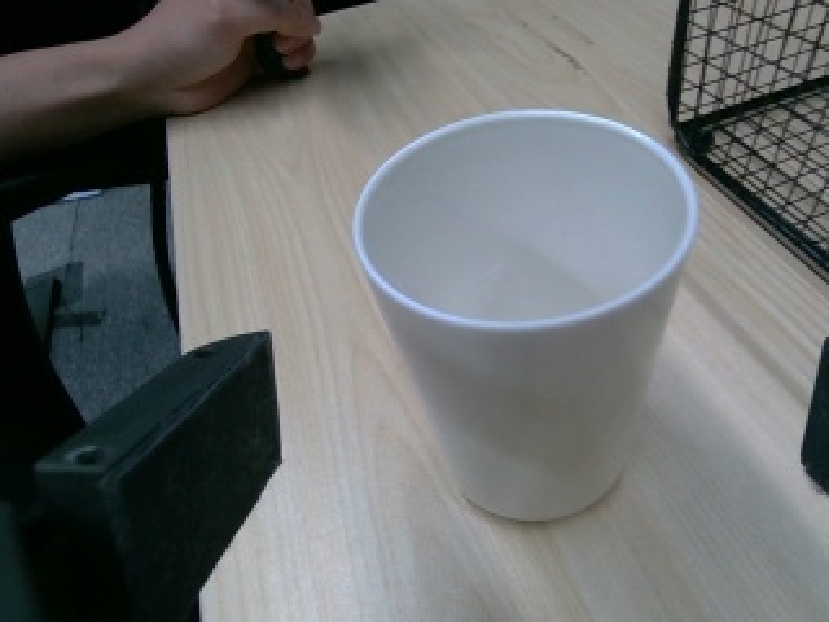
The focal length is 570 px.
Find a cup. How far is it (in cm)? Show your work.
Position in the image: (527, 213)
Edges: (451, 467), (558, 113)
Size in pixels = √((558 − 451)² + (467 − 113)²) = 370 px
True size ≈ 10.1 cm
Depth = focal length × true size / size in pixels = 570 × 10.1 / 370 = 15.6 cm
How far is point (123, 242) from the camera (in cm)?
140.7
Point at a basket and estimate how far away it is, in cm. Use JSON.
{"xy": [822, 84], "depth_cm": 32.3}
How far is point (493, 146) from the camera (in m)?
0.148
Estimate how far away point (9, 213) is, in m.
0.345
